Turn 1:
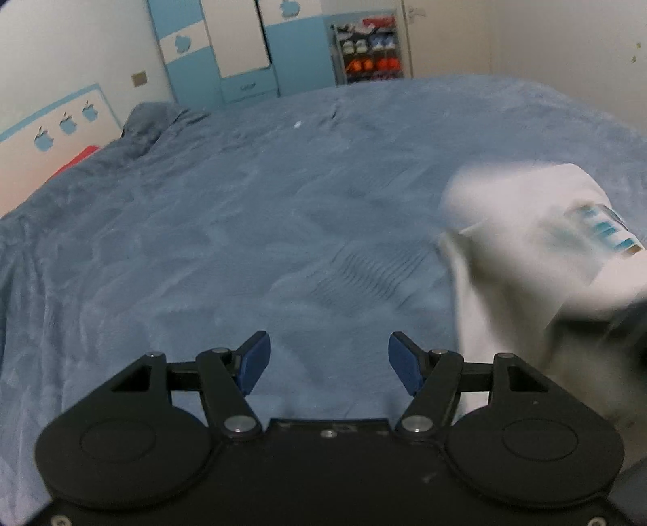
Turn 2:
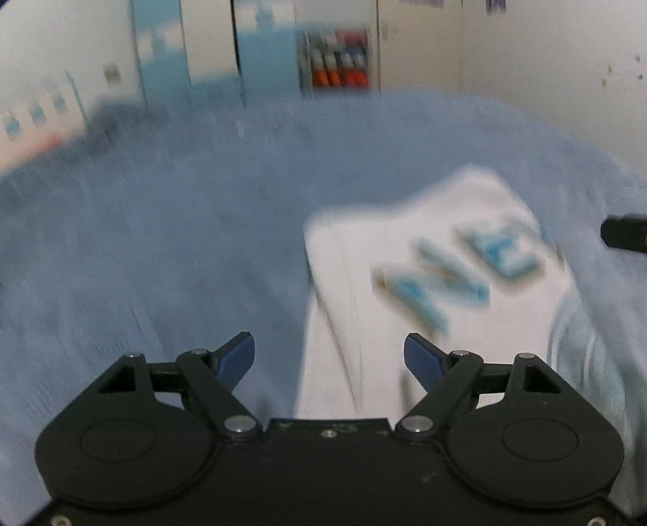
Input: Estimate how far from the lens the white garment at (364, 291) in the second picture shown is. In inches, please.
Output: 10.0
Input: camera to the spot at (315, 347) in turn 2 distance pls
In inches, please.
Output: 8.5
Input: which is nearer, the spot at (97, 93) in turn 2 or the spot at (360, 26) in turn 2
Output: spot at (97, 93) in turn 2
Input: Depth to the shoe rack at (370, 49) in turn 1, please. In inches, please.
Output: 71.2
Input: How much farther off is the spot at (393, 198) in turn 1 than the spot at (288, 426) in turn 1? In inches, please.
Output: 13.4
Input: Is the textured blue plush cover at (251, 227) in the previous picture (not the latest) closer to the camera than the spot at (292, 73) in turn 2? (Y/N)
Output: Y.
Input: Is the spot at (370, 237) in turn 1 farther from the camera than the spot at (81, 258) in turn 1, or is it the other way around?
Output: spot at (81, 258) in turn 1
